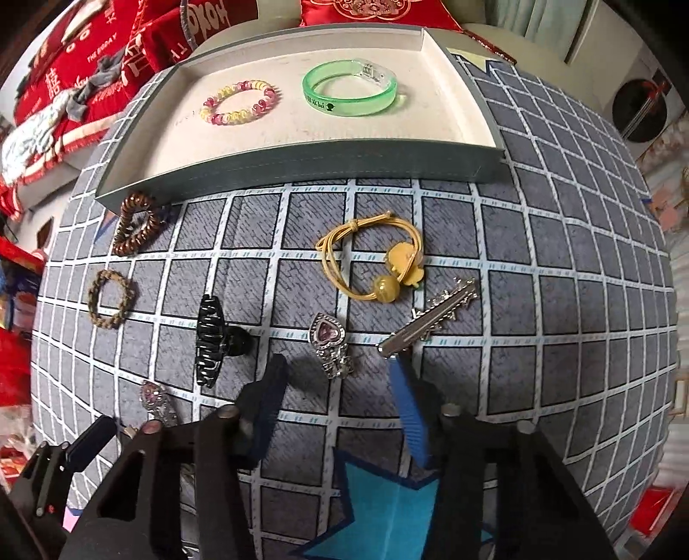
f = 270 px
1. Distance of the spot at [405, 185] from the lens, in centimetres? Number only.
14.9
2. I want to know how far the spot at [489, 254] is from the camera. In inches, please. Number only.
5.3
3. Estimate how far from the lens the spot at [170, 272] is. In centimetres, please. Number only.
14.8
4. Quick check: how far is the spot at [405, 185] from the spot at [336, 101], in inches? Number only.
3.1
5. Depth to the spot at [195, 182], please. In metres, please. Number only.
0.140
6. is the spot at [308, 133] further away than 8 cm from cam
yep
